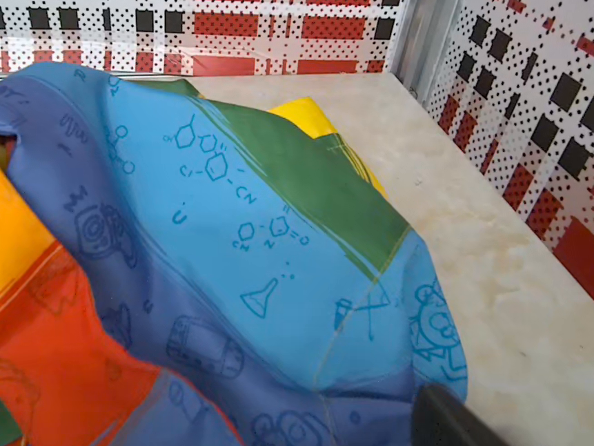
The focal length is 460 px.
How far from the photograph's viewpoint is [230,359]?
6.62 inches

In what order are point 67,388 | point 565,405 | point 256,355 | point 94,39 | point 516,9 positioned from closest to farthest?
point 67,388 → point 256,355 → point 565,405 → point 516,9 → point 94,39

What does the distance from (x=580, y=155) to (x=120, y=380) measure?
357 millimetres

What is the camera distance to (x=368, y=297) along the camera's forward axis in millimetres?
195

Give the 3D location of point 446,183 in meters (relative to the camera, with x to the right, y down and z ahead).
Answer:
(0.105, -0.030, 0.373)

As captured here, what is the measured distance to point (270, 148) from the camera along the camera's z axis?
0.643 feet

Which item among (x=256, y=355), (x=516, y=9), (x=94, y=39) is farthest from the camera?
(x=94, y=39)

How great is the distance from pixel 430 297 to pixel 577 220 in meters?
0.20

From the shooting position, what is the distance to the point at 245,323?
18.4 centimetres

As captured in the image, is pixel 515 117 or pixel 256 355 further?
pixel 515 117

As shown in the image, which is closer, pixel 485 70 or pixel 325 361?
pixel 325 361

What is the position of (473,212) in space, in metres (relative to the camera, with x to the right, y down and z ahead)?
(0.116, -0.009, 0.353)

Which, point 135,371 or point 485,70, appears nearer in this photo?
point 135,371

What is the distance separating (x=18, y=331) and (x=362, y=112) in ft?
1.16

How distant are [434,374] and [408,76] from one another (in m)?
0.35

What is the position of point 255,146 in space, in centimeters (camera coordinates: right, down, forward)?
(-1.8, -3.0, 19.3)

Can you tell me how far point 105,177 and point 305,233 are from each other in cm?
8.0

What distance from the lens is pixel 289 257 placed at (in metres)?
0.19

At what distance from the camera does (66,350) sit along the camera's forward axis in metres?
0.13

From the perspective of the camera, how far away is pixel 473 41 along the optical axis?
0.47 meters

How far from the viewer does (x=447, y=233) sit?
333 mm

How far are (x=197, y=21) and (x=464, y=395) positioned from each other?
0.38 m

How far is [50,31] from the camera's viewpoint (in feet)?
1.39
